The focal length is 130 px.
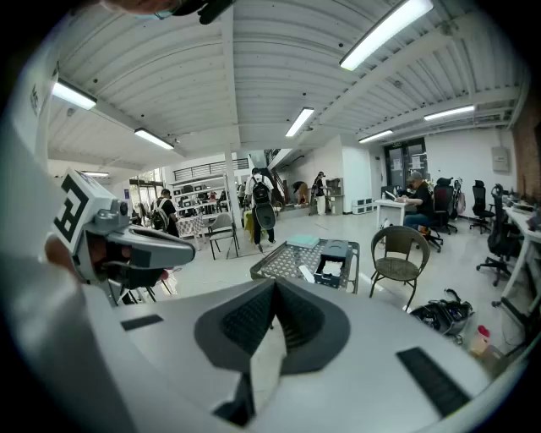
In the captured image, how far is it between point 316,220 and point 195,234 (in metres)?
3.464

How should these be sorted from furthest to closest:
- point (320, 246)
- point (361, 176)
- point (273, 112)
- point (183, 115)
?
point (361, 176) → point (273, 112) → point (183, 115) → point (320, 246)

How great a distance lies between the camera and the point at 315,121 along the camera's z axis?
285.9 cm

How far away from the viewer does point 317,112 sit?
247.7 centimetres

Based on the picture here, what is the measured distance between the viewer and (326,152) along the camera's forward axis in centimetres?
448.7

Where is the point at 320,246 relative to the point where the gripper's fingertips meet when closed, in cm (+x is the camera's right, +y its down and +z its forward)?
(37.9, 19.8, 88.3)

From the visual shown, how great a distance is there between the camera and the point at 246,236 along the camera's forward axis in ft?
11.085

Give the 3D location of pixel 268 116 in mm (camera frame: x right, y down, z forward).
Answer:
(-151, -2309, 2539)

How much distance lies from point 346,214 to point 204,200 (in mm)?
4912

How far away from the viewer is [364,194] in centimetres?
414.9

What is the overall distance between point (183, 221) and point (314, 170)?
512.4cm

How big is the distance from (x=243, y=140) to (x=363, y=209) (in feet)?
15.307

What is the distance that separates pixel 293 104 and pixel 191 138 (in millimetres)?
2711

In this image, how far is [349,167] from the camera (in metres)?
3.917

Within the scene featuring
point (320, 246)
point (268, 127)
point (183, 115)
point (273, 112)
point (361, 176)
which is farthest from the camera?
point (361, 176)

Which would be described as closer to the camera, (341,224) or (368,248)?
(368,248)

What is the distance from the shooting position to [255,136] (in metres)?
3.639

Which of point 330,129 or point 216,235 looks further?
point 330,129

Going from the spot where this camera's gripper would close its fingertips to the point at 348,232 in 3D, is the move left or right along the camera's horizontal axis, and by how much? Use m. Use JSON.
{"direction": "right", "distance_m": 1.711}

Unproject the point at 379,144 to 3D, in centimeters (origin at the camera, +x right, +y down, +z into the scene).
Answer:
(417.4, -286.4, 389.0)

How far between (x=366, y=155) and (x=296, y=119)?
3.566 meters

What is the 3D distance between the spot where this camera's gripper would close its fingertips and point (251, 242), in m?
2.901

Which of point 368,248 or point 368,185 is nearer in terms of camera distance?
point 368,248

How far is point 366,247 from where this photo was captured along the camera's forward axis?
6.461 ft

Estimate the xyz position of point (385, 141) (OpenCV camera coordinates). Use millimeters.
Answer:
(4212, -2832, 3581)

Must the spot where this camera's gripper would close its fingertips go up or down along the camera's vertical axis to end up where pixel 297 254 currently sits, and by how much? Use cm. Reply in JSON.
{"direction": "down", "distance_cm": 23.9}

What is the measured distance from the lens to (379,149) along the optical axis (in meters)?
4.073
